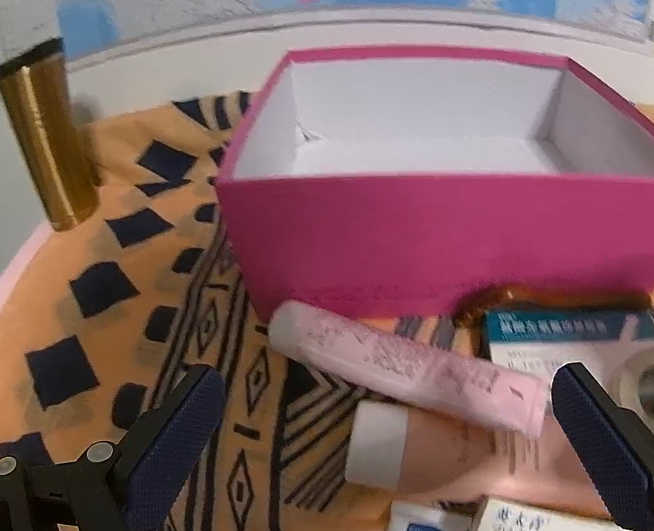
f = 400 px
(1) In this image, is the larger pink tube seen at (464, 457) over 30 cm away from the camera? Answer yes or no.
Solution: No
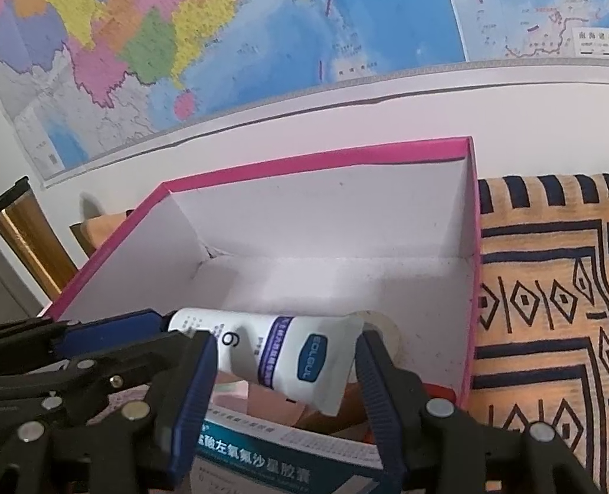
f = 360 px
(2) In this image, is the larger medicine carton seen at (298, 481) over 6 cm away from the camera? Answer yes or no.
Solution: Yes
